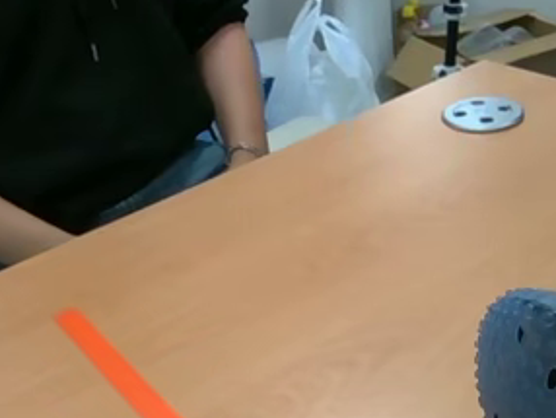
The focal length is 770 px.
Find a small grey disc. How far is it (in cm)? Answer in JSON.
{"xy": [477, 115], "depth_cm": 77.2}
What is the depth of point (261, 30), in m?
2.594
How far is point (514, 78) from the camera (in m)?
0.832
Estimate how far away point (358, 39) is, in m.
2.361
